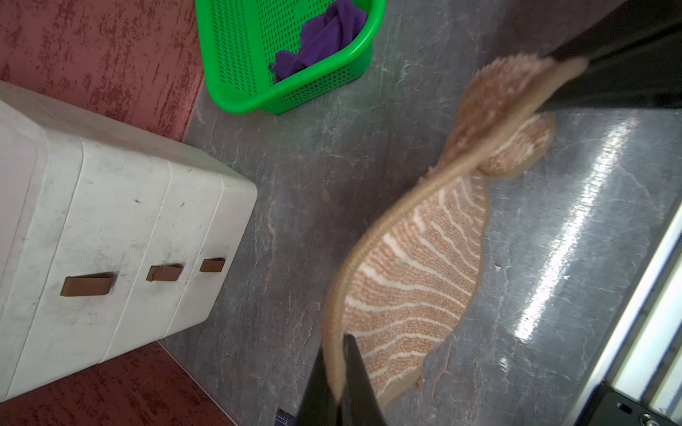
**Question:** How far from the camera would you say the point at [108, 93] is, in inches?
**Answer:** 15.9

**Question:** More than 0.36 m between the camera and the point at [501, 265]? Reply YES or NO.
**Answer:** NO

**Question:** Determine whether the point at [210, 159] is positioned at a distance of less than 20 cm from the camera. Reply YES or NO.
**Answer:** NO

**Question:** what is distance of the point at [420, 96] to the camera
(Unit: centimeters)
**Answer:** 33.5

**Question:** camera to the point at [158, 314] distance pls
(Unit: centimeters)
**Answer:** 35.0

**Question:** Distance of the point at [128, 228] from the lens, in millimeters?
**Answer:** 266

